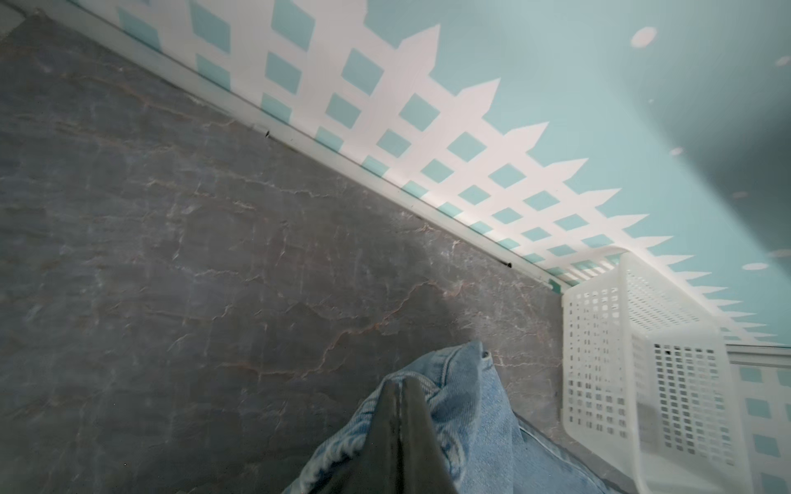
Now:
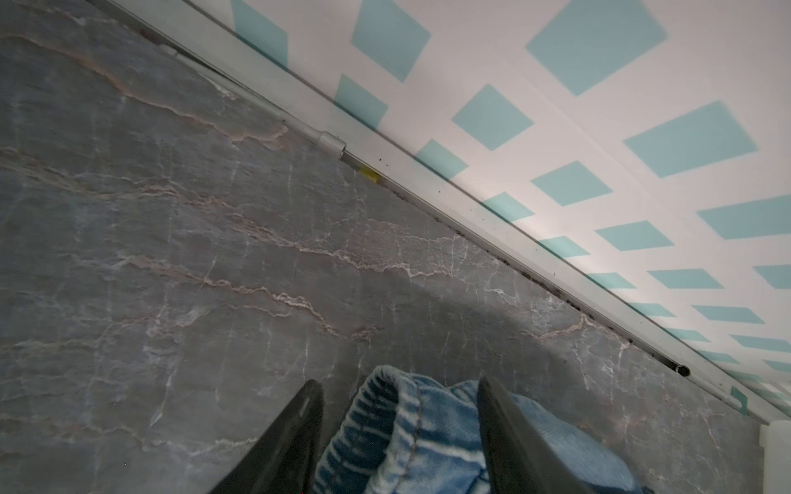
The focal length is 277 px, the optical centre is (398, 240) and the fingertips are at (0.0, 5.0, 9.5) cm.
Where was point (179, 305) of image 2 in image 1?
[182, 204]
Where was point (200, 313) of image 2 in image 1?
[194, 208]
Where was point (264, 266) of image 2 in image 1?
[226, 188]
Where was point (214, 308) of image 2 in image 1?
[201, 207]
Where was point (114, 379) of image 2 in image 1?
[152, 236]
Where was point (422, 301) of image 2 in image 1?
[320, 209]
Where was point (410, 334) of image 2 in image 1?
[314, 226]
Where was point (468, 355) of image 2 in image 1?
[351, 239]
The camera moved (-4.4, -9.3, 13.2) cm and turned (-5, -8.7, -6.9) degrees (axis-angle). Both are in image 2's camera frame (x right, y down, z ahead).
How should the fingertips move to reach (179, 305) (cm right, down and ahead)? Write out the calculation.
In image 1: (182, 204)
Lens distortion: small
Without the rotation = (182, 204) rotated by (5, 8.7, 6.9) degrees = (246, 162)
Parallax in y = 162 - 305 = -143 px
Pixels from centre = 162 - 240 = -78 px
Depth = (focal length * move down - pixels from centre * move ahead) / parallax = (277 * (-9.3) - (-78) * 13.2) / (-143) = (-2576.1 - (-1029.6)) / (-143) = -1546.5 / (-143) = 10.8 cm
Right of the camera = (x - centre x) * depth / focal length = (179 - 398) * 10.8 / 277 = -8.5 cm
Down from the camera = (y - centre y) * depth / focal length = (305 - 240) * 10.8 / 277 = 2.5 cm
From the fingertips = (right, down, depth) - fingertips = (-8.5, 2.5, 10.8) - (0.0, 5.0, 9.5) = (-8.5, -2.5, 1.3) cm
Between the fingers? no
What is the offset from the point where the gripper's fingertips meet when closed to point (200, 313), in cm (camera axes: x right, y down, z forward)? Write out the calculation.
In image 1: (194, 208)
Lens distortion: small
Without the rotation = (194, 208) rotated by (5, 8.7, 6.9) degrees = (256, 167)
Parallax in y = 167 - 313 = -146 px
Pixels from centre = 167 - 240 = -73 px
Depth = (focal length * move down - pixels from centre * move ahead) / parallax = (277 * (-9.3) - (-73) * 13.2) / (-146) = (-2576.1 - (-963.6)) / (-146) = -1612.5 / (-146) = 11.0 cm
Right of the camera ~ -7.8 cm
Down from the camera ~ 2.7 cm
From the fingertips = (right, down, depth) - fingertips = (-7.8, 2.7, 11.0) - (0.0, 5.0, 9.5) = (-7.8, -2.3, 1.5) cm
Between the fingers? no
